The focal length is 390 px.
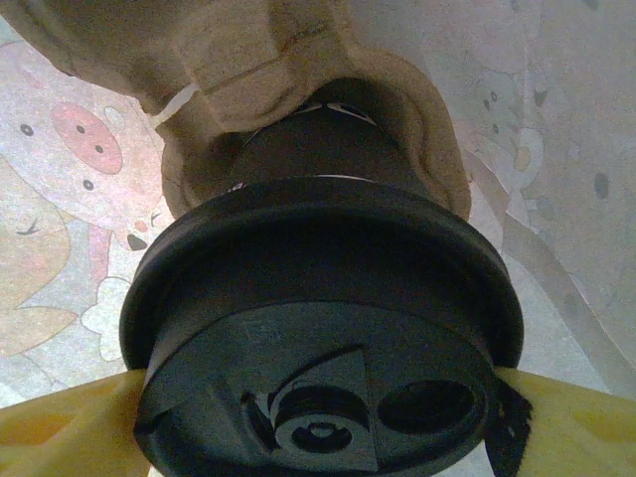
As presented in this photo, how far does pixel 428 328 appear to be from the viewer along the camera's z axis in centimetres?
6.5

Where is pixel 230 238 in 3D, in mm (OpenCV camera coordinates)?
(-15, 0, 72)

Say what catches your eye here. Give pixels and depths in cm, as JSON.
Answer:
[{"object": "takeout coffee", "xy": [318, 268], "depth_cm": 6.5}]

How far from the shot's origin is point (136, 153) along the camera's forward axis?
18.1 centimetres

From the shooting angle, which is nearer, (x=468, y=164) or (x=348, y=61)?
(x=348, y=61)

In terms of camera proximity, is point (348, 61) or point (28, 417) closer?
point (28, 417)

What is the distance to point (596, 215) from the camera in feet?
0.678

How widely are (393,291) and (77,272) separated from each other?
0.225 m

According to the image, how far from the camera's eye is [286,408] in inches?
2.90

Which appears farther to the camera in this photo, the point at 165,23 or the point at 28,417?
the point at 165,23

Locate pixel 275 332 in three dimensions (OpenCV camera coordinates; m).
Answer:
(-0.006, 0.015, 0.064)

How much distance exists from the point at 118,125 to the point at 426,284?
0.160m

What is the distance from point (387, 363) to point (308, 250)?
0.081 feet

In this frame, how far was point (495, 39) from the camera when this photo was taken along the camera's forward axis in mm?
150

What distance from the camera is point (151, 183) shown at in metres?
0.192

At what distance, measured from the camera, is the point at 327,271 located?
6.4 cm

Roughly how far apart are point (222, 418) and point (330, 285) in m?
0.039

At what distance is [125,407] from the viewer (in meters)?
0.077
